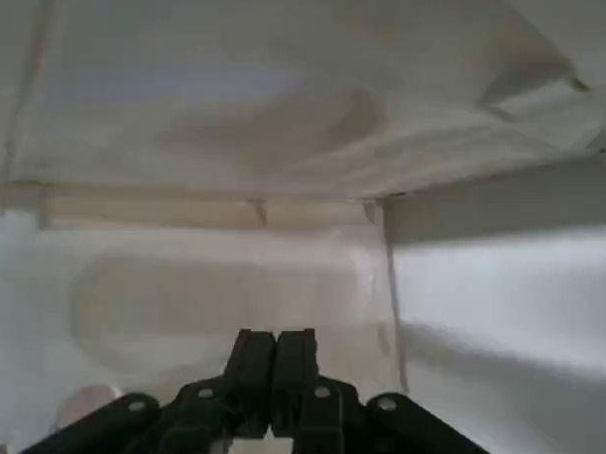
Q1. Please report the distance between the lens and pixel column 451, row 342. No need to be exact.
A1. around 21 centimeters

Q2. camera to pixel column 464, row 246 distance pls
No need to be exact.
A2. around 20 centimeters

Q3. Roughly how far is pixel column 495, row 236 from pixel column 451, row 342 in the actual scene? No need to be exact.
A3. around 6 centimeters

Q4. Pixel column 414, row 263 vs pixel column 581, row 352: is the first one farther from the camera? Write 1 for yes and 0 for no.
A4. 1

